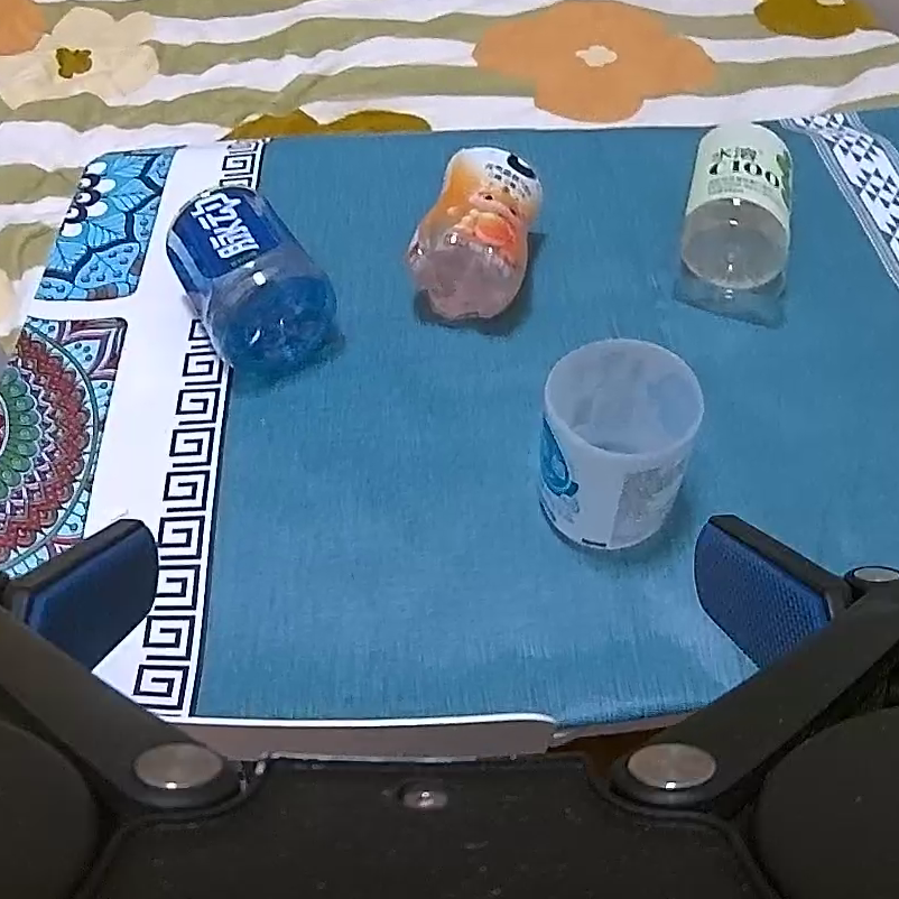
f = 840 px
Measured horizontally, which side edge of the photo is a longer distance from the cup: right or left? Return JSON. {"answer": "left"}
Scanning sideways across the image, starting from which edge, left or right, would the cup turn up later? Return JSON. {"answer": "left"}
